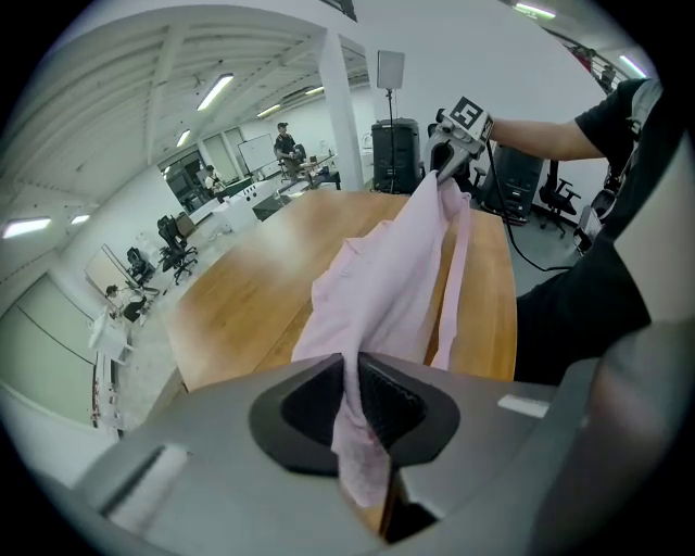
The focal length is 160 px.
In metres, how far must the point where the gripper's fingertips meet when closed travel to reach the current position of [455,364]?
0.255

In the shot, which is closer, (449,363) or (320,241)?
(449,363)

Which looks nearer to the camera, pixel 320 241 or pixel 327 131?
pixel 320 241

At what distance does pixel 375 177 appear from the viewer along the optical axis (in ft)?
7.020

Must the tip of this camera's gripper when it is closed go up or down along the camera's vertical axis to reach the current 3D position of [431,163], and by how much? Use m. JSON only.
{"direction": "up", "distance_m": 0.300}

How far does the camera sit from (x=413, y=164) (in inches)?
69.17

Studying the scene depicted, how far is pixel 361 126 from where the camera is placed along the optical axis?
414.7cm

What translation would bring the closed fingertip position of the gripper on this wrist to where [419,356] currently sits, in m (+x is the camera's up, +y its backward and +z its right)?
(-0.093, -0.150, 0.126)

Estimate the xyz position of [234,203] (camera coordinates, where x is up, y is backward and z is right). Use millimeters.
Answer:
(1520, -2958, -2362)

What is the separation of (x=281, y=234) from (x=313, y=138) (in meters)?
6.483

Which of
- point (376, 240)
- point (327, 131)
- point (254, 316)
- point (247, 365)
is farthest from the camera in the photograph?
point (327, 131)

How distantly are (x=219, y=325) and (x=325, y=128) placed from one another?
6574mm

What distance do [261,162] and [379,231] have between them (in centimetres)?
549.1

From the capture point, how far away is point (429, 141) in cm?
28.1

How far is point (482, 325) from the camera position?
27.0 centimetres

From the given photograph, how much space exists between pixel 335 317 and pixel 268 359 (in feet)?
0.562

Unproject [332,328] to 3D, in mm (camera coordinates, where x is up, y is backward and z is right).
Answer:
(-110, -325, -24)

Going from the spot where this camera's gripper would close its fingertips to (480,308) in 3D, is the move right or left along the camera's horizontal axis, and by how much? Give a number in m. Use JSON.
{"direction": "right", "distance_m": 0.287}

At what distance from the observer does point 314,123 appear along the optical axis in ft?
14.548

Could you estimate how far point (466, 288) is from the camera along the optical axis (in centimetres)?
33.2

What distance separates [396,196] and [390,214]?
7.05 inches

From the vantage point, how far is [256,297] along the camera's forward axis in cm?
43.1

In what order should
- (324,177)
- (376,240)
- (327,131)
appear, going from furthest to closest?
(327,131), (324,177), (376,240)

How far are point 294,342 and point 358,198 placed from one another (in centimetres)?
66.7

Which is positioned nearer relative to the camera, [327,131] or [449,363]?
[449,363]

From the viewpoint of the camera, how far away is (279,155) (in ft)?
10.108

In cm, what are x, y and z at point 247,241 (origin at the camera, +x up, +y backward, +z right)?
(14.6, -65.6, -43.0)
